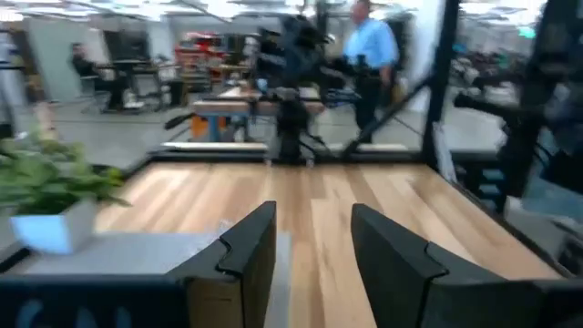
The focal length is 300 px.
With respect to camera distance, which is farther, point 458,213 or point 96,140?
point 96,140

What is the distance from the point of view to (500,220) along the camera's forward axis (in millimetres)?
521

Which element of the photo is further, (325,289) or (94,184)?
(94,184)

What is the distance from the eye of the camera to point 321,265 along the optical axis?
1.354 feet

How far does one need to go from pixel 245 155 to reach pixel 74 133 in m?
3.60

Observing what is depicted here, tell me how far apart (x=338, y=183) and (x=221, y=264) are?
2.079 feet

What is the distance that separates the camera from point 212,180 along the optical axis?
0.69 meters

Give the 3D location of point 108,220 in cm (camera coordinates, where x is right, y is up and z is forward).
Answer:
(-32.8, -9.5, 52.0)

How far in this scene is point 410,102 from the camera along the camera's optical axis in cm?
73.9

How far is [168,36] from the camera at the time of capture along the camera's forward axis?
12.538 ft

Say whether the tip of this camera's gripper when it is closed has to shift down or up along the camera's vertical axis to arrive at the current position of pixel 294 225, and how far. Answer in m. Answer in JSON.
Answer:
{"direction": "down", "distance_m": 0.083}

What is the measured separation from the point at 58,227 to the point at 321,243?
0.37 m

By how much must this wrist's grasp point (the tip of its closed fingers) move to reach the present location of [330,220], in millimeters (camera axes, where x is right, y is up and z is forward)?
(55, -78, 417)

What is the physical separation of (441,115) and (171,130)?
315.5 centimetres

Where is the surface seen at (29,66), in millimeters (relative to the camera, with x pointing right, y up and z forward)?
(-3268, 1231, 3614)

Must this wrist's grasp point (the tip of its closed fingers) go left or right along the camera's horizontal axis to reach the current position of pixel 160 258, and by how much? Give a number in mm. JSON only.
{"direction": "left", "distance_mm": 201}

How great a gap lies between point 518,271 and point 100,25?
15.582ft

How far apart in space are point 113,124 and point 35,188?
4065mm

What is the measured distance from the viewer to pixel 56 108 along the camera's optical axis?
12.782ft

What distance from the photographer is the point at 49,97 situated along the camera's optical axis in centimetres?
384.9

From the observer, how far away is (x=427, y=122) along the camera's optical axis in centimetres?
77.2

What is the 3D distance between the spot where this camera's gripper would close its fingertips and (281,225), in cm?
41.1

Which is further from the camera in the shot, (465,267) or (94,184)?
(94,184)

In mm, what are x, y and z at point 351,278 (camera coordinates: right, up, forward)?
(76, -148, 389)

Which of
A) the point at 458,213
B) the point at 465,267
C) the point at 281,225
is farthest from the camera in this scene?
the point at 458,213

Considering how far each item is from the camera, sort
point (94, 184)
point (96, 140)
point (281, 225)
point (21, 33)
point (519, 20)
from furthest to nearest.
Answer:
point (21, 33) > point (96, 140) > point (519, 20) > point (281, 225) > point (94, 184)

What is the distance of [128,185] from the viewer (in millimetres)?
664
